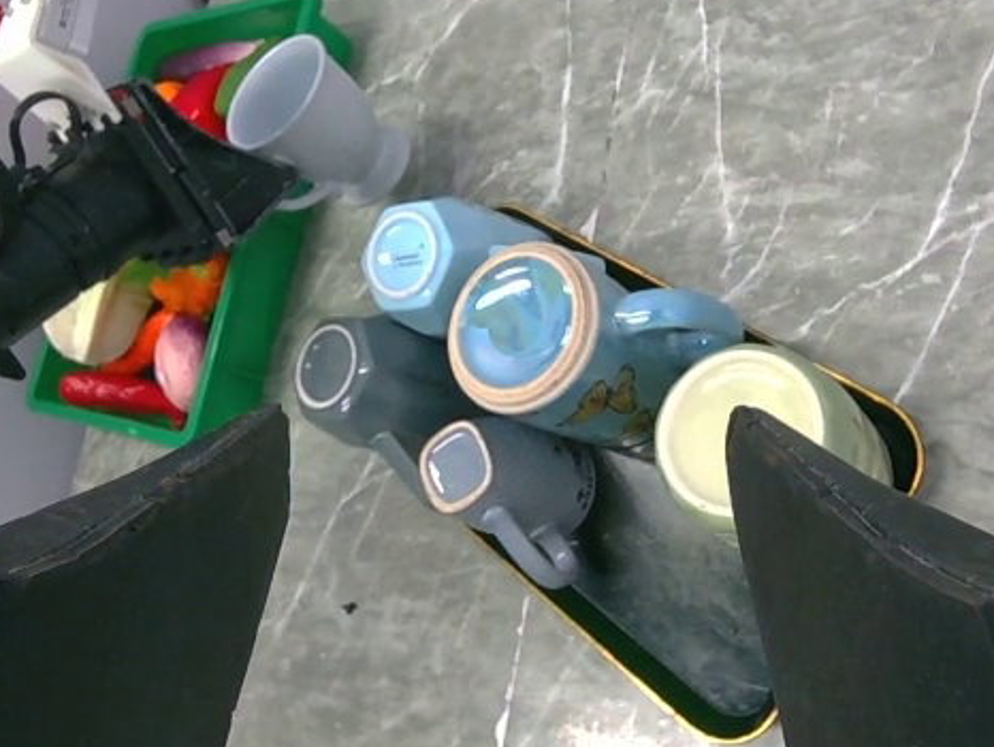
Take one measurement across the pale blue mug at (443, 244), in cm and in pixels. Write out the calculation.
True span ≈ 7.7 cm
Edge pixels: (378, 306), (482, 208)
Apparent span = √((482 − 378)² + (306 − 208)²) = 143 px
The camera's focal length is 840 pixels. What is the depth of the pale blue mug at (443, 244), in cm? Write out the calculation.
Depth = focal length × true span ÷ apparent span = 840 × 7.7 ÷ 143 = 45.2 cm
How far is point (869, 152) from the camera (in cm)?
44.7
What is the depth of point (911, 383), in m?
0.406
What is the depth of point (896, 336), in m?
0.415
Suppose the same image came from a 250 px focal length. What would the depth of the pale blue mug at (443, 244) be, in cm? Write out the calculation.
Depth = focal length × true span ÷ apparent span = 250 × 7.7 ÷ 143 = 13.5 cm
